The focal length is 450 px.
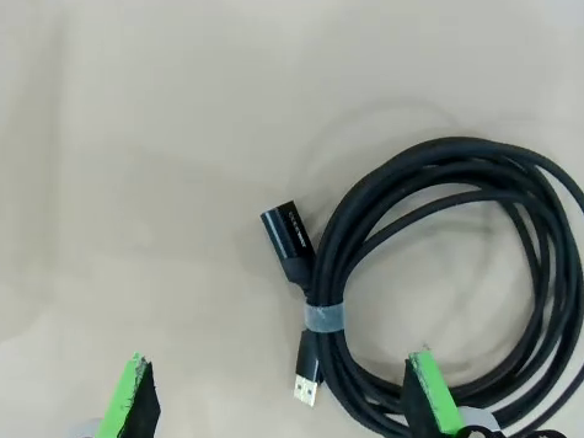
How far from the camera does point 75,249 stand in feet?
0.63

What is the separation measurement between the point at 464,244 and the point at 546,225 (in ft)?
0.13

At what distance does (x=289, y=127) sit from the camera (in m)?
0.18

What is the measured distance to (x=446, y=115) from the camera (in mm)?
183

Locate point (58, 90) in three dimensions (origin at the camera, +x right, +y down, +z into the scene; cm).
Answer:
(-10.9, -6.2, 18.4)

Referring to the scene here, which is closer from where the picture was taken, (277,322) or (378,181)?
(378,181)

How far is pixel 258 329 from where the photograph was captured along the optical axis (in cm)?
19.5

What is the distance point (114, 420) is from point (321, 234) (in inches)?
4.54

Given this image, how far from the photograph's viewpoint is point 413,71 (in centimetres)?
18.1

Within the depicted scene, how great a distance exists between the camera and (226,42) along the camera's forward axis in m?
0.18

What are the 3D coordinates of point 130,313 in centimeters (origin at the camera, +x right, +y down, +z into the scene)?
(-7.5, 4.3, 19.5)

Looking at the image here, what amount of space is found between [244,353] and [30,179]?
5.22 inches

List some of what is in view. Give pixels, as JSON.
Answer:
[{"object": "loose coiled cable", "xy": [466, 286]}]

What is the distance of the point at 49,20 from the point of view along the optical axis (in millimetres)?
180

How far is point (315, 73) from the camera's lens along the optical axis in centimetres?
18.2

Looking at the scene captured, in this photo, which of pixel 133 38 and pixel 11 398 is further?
pixel 11 398

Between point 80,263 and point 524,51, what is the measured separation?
0.755ft
